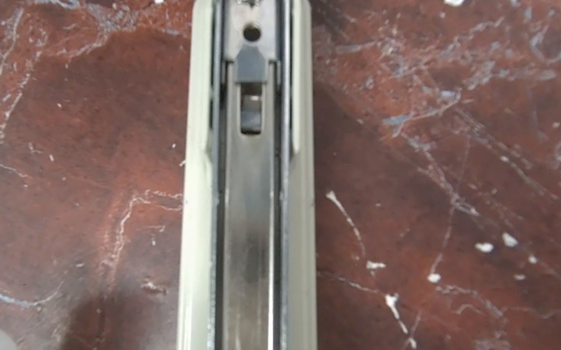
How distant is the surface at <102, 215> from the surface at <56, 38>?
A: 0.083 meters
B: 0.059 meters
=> B
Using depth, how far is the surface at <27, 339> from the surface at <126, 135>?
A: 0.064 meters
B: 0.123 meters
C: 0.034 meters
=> A
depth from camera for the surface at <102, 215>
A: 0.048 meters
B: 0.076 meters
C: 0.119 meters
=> C
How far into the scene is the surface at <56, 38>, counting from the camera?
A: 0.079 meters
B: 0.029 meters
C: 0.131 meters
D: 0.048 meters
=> C
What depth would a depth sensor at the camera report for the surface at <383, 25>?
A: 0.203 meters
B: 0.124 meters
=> B
